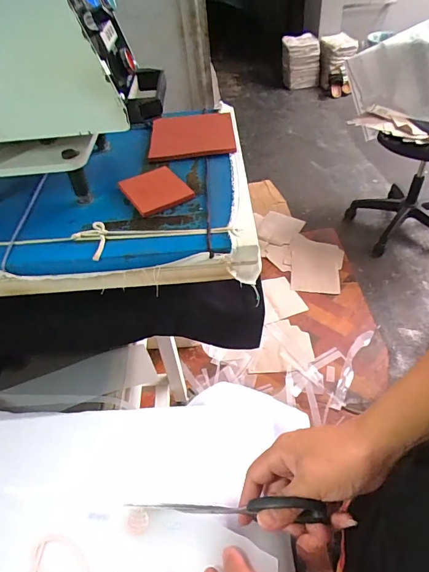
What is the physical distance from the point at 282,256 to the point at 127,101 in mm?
1443

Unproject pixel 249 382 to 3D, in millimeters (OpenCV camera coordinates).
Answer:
(127, 355, 1387)

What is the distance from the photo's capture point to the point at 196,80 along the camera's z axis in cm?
143.9

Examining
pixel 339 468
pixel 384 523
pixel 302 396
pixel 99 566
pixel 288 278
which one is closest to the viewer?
pixel 339 468

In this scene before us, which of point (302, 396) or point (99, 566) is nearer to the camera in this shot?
point (99, 566)

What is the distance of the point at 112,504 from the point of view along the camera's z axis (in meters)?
0.36

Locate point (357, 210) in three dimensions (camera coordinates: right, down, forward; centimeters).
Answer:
(73.3, -38.6, 193.9)

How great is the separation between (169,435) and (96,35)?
0.44 m

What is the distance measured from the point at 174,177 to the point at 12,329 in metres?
0.31

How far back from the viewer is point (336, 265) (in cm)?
175.4

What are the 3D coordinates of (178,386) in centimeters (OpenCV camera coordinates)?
(-11.1, 31.2, 117.2)

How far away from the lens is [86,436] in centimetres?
41.8

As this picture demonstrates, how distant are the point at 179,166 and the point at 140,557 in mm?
478

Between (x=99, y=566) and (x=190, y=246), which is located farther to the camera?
(x=190, y=246)

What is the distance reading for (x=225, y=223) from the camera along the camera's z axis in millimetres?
466

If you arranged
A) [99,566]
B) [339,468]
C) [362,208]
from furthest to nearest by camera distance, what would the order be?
[362,208] → [99,566] → [339,468]

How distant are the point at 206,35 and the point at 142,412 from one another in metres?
1.35

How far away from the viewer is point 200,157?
57.7 cm

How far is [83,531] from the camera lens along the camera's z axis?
1.163 ft

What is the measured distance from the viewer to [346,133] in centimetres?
253.4

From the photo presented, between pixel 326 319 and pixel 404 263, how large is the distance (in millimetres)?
551

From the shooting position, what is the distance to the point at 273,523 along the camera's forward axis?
0.30 metres

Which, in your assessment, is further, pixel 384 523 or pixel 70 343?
pixel 70 343
